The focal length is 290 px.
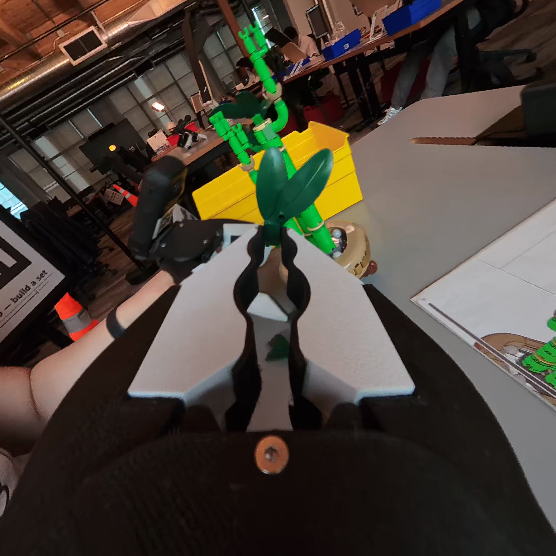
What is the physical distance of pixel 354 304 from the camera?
8.8 centimetres

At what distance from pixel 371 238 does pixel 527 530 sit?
0.331 metres

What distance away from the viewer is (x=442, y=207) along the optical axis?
33.3 cm

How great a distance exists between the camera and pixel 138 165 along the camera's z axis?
8.975ft

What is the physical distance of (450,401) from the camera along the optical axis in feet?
0.212

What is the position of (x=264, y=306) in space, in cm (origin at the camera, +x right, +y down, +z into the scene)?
(-1.2, 2.4, 26.2)

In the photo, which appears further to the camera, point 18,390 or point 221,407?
point 18,390

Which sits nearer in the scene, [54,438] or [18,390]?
[54,438]

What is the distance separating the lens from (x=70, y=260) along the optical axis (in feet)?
9.365

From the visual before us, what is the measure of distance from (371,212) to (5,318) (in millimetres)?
671

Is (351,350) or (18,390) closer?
(351,350)

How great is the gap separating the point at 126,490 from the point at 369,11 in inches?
110.77

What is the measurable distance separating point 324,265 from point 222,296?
0.125ft

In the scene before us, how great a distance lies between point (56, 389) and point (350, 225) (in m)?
0.400

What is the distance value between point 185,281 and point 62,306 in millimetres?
1139

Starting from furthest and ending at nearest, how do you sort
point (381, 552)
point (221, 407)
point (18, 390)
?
1. point (18, 390)
2. point (221, 407)
3. point (381, 552)

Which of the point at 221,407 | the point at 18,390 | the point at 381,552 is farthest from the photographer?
the point at 18,390

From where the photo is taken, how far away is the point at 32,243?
609 millimetres

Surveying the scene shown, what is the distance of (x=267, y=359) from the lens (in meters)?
0.297

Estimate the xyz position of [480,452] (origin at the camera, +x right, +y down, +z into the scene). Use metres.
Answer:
(0.038, 0.032, 0.057)

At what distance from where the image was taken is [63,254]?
9.264 ft

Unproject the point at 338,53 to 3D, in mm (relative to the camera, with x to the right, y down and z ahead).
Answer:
(532, -1949, 2328)

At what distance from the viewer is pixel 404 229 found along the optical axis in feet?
1.111
